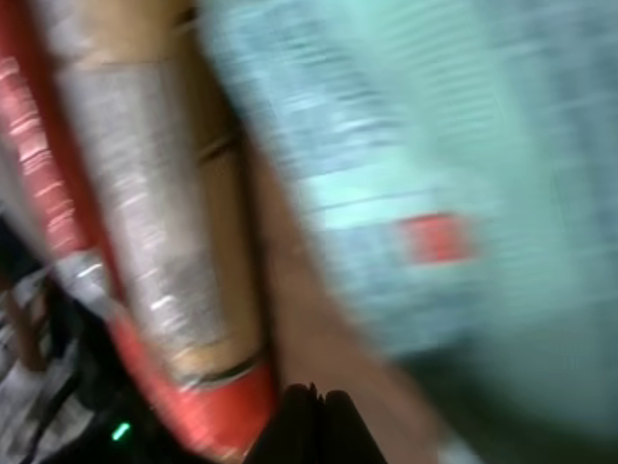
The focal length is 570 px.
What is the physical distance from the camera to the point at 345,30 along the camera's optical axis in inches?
3.32

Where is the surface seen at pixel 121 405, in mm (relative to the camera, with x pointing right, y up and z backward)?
(-118, -109, -366)

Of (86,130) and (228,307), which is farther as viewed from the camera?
(228,307)

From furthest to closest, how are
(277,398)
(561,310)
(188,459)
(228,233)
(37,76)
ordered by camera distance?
(188,459) > (277,398) > (228,233) > (37,76) > (561,310)

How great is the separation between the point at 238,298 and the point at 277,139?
0.056 m

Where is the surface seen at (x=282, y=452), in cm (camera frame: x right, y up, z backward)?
(-0.3, -2.7, -7.0)

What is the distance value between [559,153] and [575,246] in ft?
0.044

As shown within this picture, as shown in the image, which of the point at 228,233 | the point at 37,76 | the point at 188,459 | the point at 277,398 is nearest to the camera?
the point at 37,76

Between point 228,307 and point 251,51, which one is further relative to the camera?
point 228,307

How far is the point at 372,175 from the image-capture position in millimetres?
97

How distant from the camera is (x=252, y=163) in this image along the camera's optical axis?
0.435ft

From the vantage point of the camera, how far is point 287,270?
14.7 cm

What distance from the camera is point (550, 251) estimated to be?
7.9cm

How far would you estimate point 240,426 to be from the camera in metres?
0.186

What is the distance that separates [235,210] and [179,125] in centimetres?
2.9

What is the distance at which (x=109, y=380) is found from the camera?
38.4 cm

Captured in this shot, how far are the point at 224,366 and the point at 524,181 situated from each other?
112mm

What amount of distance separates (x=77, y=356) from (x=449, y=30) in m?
0.405

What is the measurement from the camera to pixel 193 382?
0.167m

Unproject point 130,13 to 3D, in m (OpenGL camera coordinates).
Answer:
(-0.031, 0.038, -0.096)

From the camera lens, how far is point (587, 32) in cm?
6.0

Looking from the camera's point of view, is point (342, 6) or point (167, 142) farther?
point (167, 142)

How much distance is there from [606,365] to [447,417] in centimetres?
4.5
